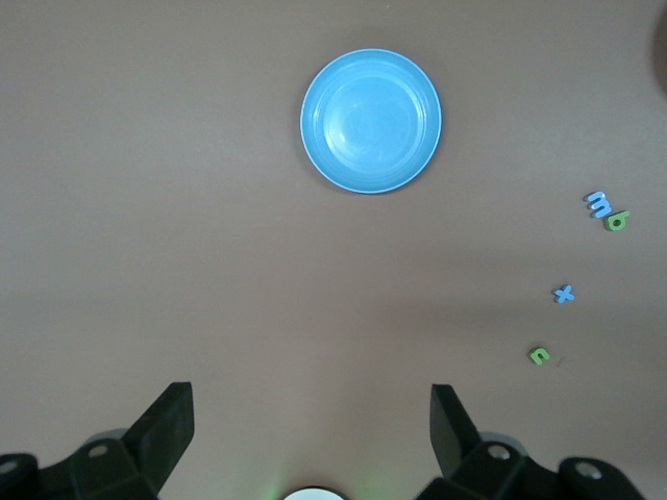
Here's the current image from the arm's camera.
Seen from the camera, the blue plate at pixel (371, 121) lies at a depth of 23.2 inches.
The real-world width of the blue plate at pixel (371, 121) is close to 7.8 inches.
